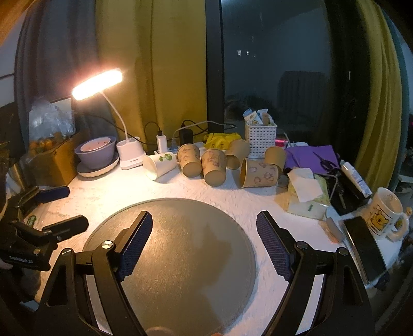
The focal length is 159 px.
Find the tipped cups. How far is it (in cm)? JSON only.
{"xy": [215, 165], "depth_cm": 38.0}
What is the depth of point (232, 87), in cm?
55.6
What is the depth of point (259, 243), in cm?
24.2
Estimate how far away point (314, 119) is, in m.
0.765
